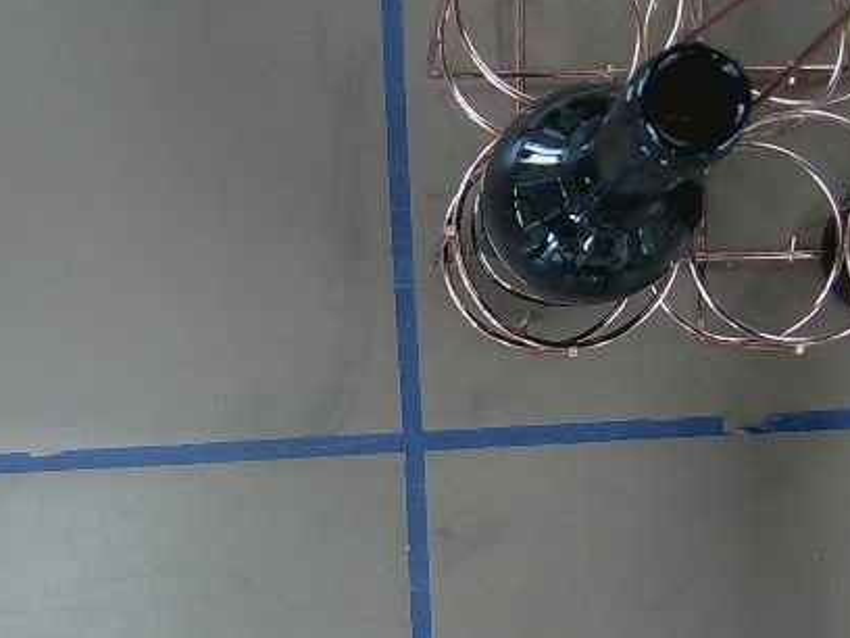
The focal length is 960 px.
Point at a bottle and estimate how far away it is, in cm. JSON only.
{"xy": [592, 192], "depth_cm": 27.7}
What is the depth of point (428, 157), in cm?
46.7
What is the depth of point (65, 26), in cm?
46.1
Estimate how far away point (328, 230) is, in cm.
46.9
